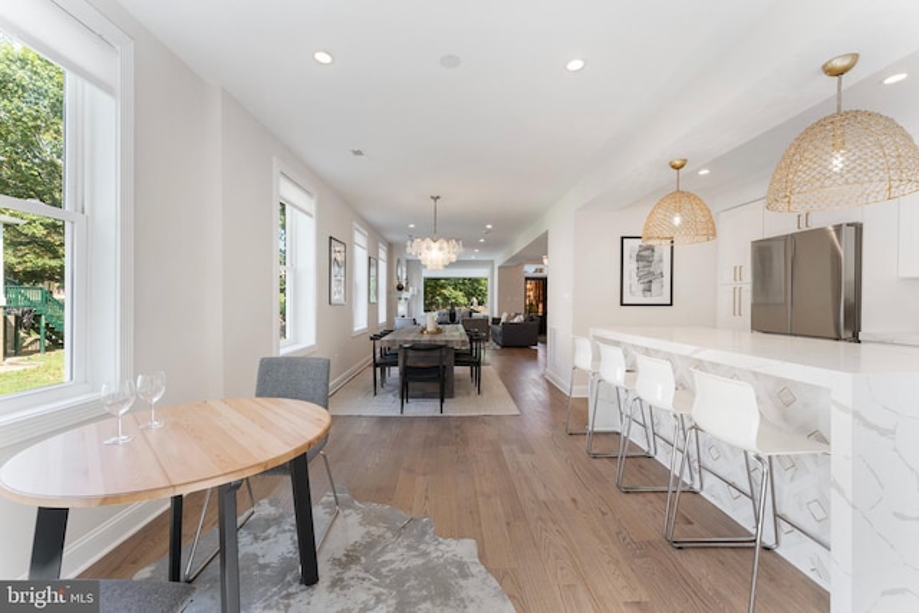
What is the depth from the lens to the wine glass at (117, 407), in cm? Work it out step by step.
Edges: (117, 383), (121, 444)
True size across the line of sight: about 20.2 cm
Apparent size = sqrt((121 - 117)^2 + (444 - 383)^2) = 61 px
Focal length: about 390 px
Distance = focal length * true size / apparent size = 390 * 20.2 / 61 = 129.1 cm
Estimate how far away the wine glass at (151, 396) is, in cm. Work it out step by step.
Edges: (151, 373), (151, 428)
True size across the line of sight: about 20.0 cm
Apparent size = 428 - 373 = 55 px
Distance = focal length * true size / apparent size = 390 * 20.0 / 55 = 141.8 cm
